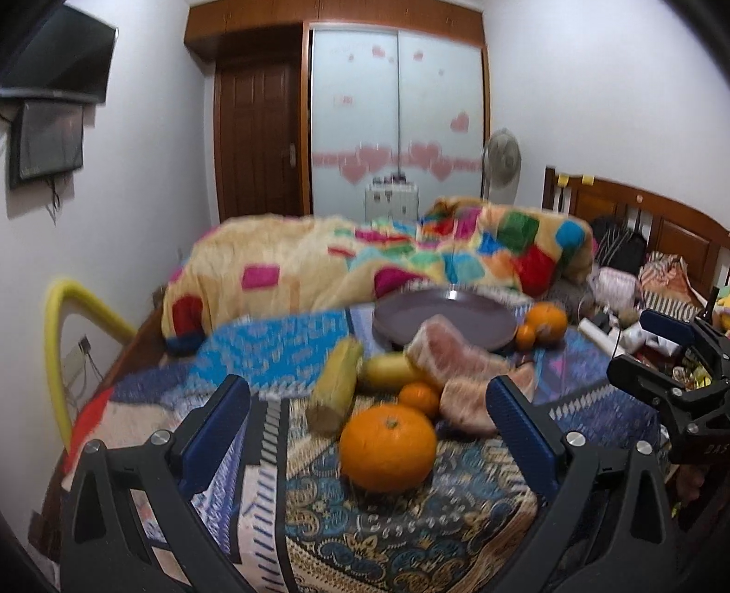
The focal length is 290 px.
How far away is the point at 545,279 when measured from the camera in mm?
663

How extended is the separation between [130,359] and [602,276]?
1.440 metres

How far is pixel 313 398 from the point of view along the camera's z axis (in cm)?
21.9

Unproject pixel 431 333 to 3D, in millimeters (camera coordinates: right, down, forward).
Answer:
(55, 31, 233)

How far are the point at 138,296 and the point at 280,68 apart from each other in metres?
2.348

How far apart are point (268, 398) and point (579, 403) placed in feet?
1.045

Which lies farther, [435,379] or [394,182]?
[394,182]

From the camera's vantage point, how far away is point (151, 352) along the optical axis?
52.7 cm

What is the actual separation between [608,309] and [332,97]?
2151 millimetres

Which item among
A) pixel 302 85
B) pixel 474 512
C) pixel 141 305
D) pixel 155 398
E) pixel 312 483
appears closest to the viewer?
pixel 474 512

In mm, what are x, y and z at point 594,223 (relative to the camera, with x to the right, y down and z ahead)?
(1170, -372, 1072)

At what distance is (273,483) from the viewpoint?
0.170m

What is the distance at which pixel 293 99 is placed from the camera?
2.159m

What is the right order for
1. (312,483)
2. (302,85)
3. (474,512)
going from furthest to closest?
(302,85)
(312,483)
(474,512)

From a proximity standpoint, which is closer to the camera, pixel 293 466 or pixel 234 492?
pixel 234 492

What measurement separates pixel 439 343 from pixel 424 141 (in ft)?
7.261

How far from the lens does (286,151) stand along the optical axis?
7.822 feet

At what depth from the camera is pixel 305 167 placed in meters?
1.921

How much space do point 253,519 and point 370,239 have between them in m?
1.001

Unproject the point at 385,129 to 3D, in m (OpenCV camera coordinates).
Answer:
(0.156, -1.288, 1.924)

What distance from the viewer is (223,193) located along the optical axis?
2449 millimetres

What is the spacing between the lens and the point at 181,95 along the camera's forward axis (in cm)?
149.3

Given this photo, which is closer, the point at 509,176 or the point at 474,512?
the point at 474,512
